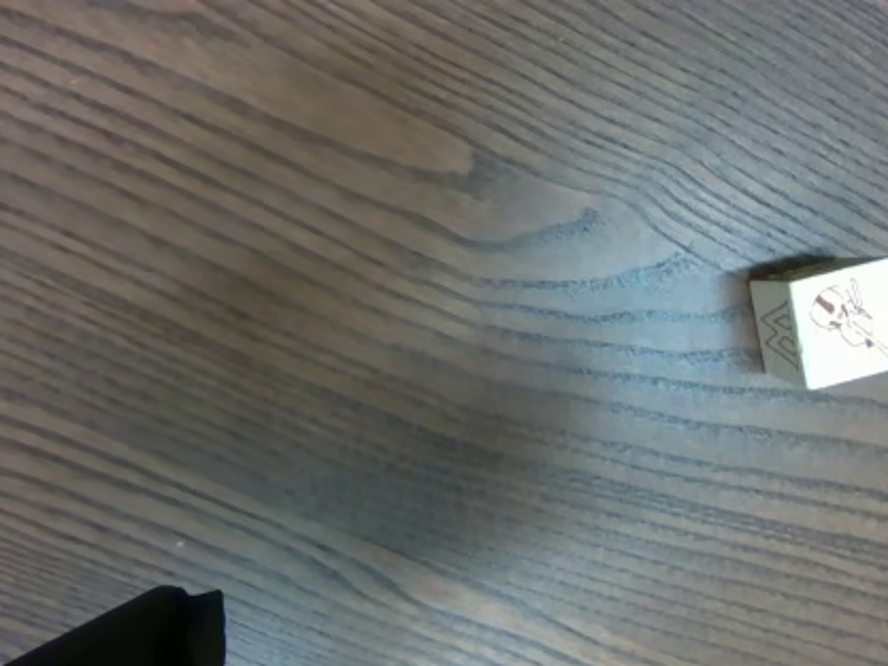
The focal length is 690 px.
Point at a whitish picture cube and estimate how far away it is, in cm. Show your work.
Location: (827, 307)
Endpoints: (819, 264), (841, 381)
Apparent size = sqrt((841 - 819)**2 + (381 - 264)**2) = 119 px
Actual size ~ 3.3 cm
Distance = focal length * actual size / apparent size = 690 * 3.3 / 119 = 19.1 cm
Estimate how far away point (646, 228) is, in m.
0.21
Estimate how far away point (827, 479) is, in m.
0.23
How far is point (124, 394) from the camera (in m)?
0.20
